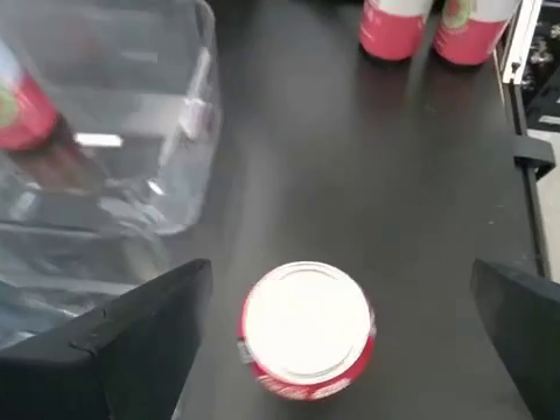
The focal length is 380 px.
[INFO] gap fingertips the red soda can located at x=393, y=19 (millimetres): 336
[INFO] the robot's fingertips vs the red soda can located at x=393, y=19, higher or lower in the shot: lower
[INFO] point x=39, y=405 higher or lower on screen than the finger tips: lower
